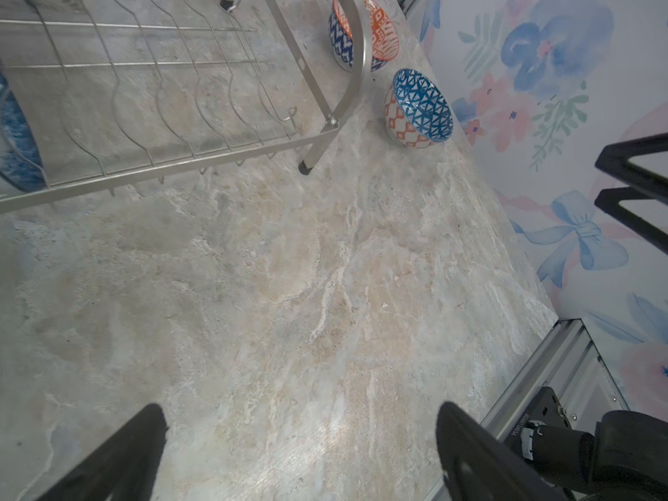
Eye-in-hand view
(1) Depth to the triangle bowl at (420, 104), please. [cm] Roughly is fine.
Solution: 48
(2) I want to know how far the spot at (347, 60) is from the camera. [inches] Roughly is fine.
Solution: 16
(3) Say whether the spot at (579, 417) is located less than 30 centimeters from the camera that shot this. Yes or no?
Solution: no
